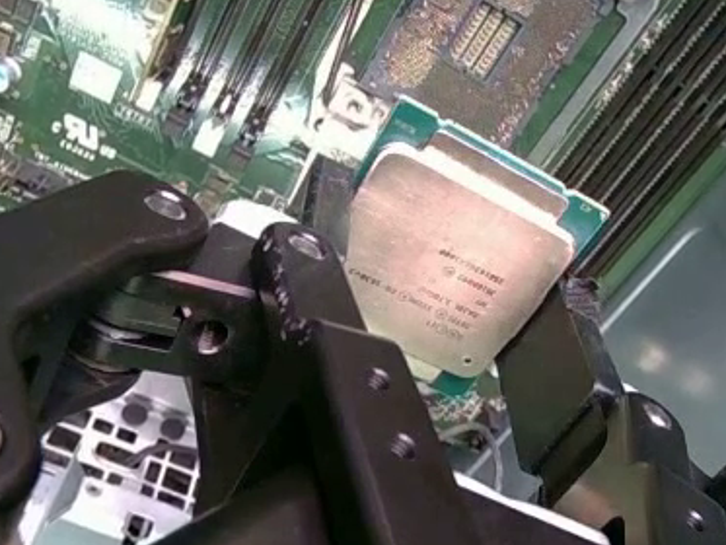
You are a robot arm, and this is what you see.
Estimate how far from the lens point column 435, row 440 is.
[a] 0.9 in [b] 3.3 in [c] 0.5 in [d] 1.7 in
[b]
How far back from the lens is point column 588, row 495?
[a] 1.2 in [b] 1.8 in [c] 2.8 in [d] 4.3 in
[d]
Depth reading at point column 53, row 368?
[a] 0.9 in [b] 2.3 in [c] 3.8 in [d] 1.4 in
[c]
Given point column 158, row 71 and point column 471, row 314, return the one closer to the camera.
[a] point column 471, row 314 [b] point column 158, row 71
[a]
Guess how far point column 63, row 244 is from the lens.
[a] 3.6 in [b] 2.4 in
[a]
